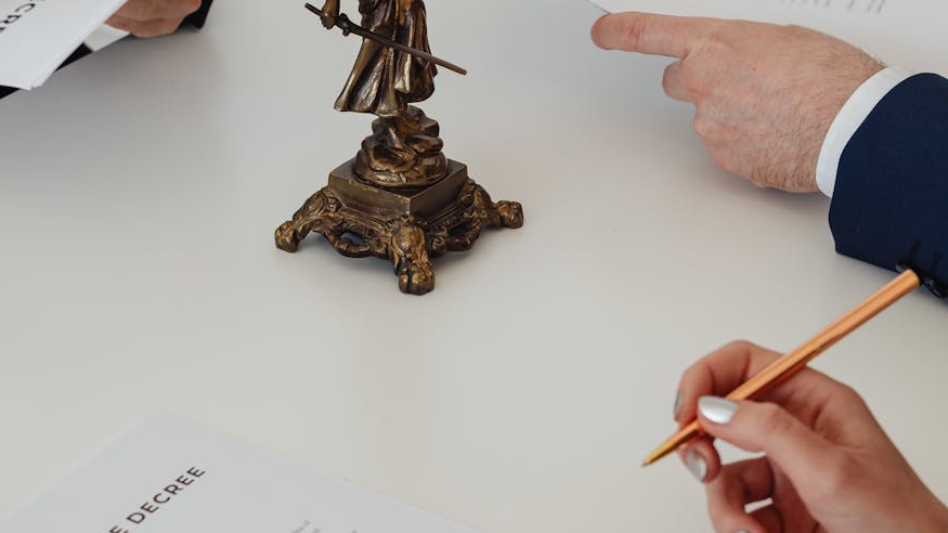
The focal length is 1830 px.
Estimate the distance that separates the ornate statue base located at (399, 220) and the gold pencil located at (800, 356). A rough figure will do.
12 in

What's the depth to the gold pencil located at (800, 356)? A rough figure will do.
29 in

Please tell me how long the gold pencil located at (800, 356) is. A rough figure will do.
5 in

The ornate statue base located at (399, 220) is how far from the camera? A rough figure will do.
38 in

